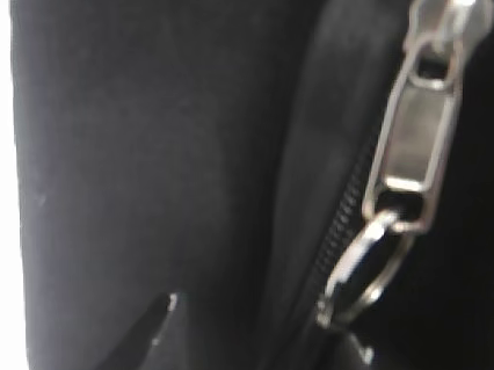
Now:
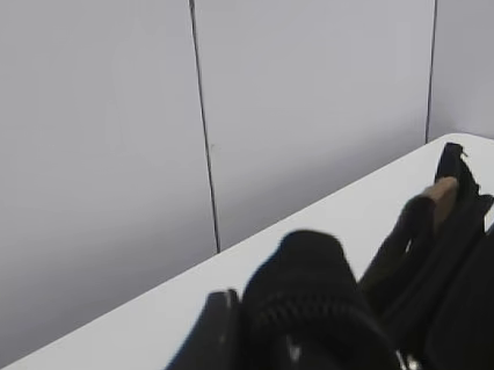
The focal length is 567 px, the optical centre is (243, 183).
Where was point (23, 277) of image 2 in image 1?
out of view
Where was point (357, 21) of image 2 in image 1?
out of view
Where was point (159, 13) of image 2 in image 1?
out of view
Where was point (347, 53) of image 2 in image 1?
out of view
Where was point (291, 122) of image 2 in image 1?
out of view
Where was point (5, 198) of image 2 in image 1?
out of view
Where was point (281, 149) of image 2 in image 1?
out of view
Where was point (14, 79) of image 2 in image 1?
out of view
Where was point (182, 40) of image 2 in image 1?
out of view
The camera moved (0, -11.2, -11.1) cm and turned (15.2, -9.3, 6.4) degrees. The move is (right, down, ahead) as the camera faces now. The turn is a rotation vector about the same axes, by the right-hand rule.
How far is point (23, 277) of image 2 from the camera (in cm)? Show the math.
Match in image 1: out of view, so can't triangulate
Depth by eye ≈ 59.3 cm
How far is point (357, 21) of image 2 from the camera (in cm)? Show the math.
Match in image 1: out of view, so can't triangulate
Depth by eye ≈ 85.9 cm
